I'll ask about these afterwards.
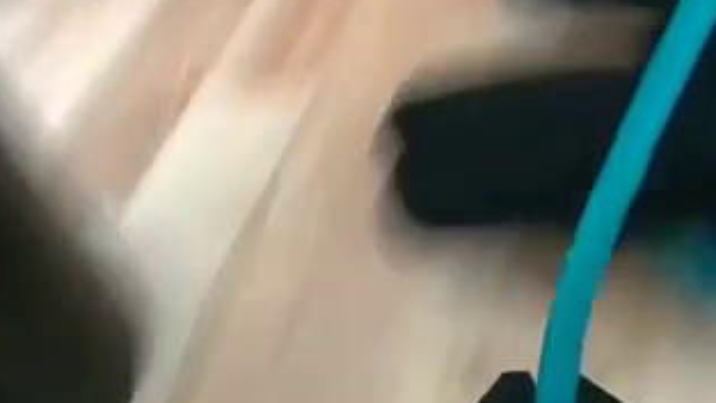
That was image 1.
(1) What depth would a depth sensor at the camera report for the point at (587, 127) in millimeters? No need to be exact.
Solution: 152 millimeters
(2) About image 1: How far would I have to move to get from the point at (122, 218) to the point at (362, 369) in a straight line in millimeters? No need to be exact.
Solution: 91 millimeters
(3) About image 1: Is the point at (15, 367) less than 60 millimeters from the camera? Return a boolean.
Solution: false
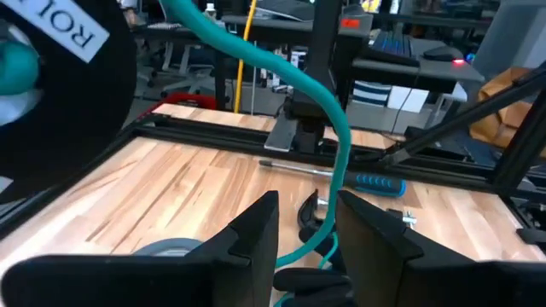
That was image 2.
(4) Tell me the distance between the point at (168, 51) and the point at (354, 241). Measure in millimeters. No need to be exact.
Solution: 2932 millimeters
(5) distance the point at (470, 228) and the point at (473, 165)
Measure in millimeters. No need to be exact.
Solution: 176 millimeters
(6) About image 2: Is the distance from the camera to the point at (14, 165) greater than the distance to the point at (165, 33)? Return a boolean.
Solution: false
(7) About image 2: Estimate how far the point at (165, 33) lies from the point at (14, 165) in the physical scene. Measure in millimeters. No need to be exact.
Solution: 1931 millimeters
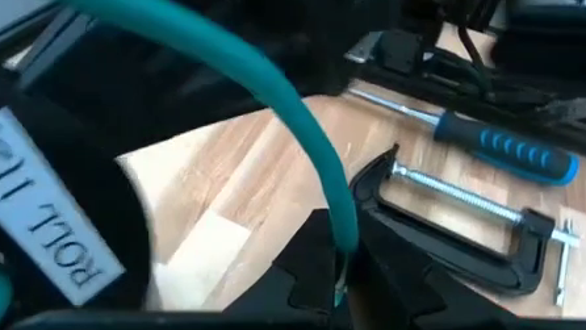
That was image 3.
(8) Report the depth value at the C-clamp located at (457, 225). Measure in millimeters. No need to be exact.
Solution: 339 millimeters
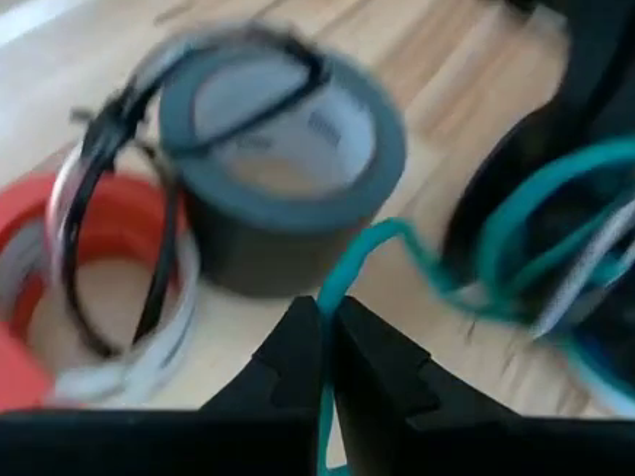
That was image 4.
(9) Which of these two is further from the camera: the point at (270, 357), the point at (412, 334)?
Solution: the point at (412, 334)
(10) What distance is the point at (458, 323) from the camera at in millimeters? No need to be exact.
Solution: 255 millimeters
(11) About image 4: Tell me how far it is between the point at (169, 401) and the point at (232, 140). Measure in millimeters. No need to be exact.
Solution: 115 millimeters
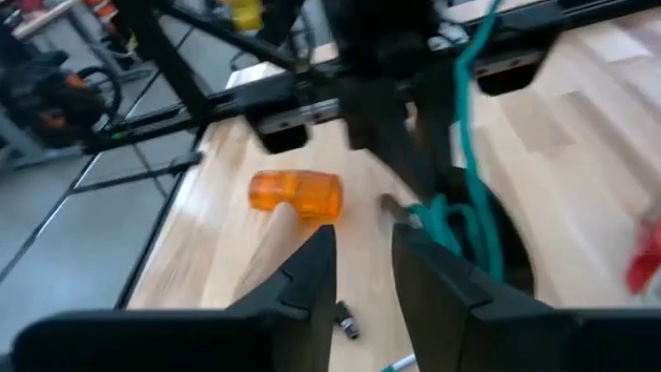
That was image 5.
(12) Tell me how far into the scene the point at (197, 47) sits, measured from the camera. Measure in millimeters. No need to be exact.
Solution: 3267 millimeters
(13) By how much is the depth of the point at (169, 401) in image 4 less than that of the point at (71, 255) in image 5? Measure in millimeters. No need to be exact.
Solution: 1521 millimeters
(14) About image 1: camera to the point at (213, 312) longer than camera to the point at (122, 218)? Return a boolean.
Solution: false
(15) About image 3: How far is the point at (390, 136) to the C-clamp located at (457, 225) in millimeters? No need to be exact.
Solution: 107 millimeters
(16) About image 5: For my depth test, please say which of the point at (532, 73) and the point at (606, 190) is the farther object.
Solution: the point at (606, 190)
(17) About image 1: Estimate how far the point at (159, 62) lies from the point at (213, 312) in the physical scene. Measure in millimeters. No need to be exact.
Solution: 122 millimeters
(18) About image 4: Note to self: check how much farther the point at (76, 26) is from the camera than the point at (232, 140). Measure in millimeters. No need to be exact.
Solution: 115 millimeters
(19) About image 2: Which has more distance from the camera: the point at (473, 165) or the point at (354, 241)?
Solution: the point at (473, 165)
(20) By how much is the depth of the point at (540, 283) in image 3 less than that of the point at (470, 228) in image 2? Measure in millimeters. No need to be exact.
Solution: 114 millimeters
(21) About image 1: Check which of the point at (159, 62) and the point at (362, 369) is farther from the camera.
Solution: the point at (159, 62)
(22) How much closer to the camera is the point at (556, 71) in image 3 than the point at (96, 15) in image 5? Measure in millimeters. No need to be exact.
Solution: 3001 millimeters
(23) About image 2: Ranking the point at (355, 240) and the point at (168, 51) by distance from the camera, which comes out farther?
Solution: the point at (168, 51)
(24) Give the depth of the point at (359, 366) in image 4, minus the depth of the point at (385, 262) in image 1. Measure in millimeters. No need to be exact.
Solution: -102 millimeters
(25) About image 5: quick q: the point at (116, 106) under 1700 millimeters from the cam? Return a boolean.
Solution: false
